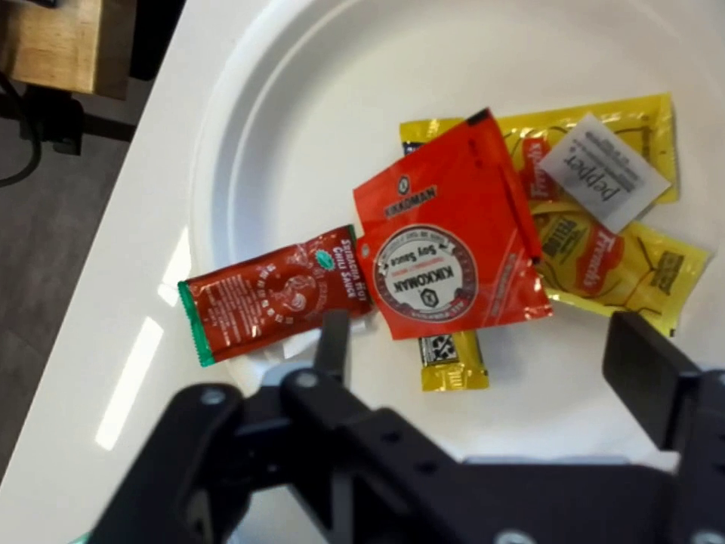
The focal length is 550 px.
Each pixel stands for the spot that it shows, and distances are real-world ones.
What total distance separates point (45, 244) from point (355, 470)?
5.060 feet

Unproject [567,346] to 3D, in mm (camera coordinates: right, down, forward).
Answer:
(79, 29, 211)

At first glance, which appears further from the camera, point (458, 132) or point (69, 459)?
point (69, 459)

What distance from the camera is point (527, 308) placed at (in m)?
0.17

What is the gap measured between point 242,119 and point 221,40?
0.04 m

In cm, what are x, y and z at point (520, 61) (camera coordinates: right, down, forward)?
(5.8, -7.7, 20.2)

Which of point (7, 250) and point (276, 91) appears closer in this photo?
point (276, 91)

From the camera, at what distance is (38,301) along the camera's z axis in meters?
1.44

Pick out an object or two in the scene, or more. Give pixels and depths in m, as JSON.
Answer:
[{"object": "darker red chili sauce packet", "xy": [276, 295], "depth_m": 0.229}, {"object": "top red sachet", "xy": [450, 234], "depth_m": 0.183}, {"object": "white pepper packet", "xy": [606, 171], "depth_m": 0.194}, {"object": "white paper plate", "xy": [298, 144], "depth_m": 0.233}]

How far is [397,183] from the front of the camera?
20.1cm

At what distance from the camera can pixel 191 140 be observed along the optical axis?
25.2 cm

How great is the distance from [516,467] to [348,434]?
1.17 inches

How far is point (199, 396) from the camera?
0.11 meters

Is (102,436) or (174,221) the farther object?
(102,436)

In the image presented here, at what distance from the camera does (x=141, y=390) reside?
0.28m

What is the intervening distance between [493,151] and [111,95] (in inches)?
11.64

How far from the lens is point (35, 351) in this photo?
1.47m

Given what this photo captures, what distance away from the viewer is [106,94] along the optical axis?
36.1cm
